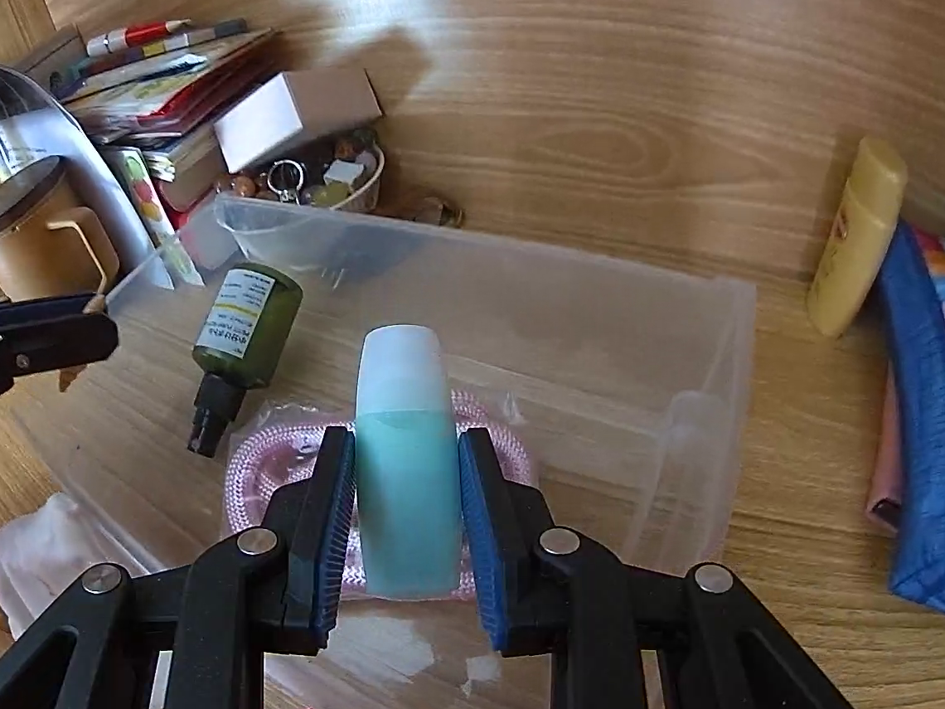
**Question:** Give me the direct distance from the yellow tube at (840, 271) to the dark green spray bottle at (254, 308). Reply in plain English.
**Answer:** Measured point to point, the yellow tube at (840, 271) and the dark green spray bottle at (254, 308) are 0.286 m apart.

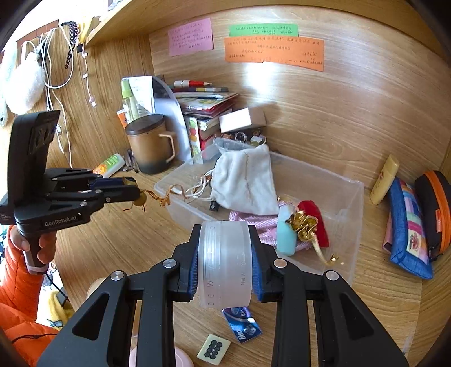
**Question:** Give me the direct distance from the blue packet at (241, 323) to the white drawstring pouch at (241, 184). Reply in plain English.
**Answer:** Measured point to point, the blue packet at (241, 323) and the white drawstring pouch at (241, 184) are 0.175 m apart.

